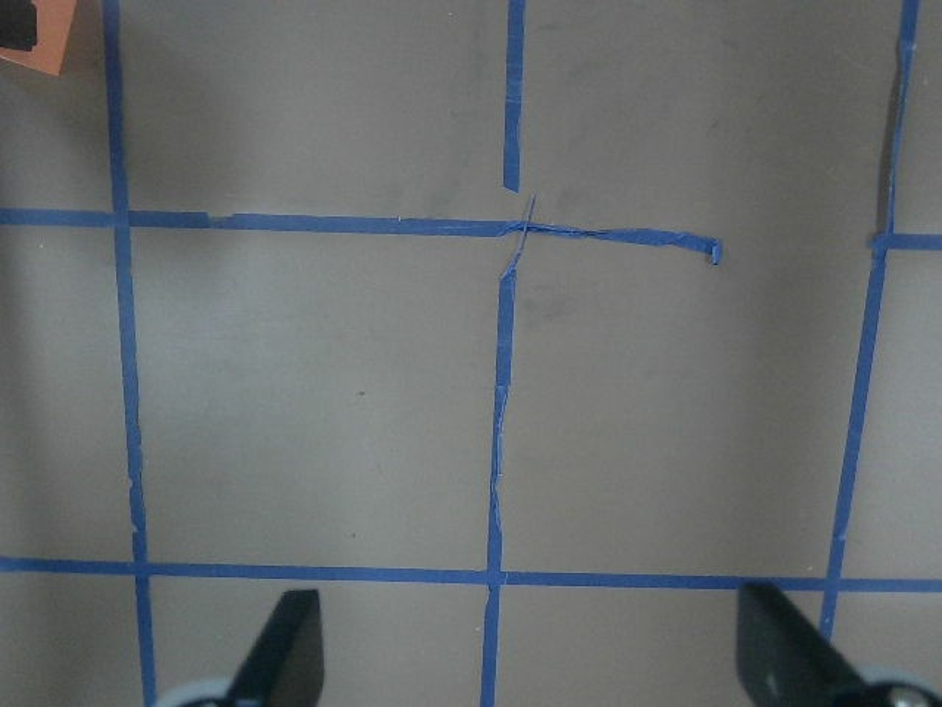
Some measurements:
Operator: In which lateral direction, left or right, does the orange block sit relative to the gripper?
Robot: left
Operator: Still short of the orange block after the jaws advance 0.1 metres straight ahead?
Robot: yes
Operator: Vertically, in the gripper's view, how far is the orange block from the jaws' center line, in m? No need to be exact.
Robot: up: 0.22 metres
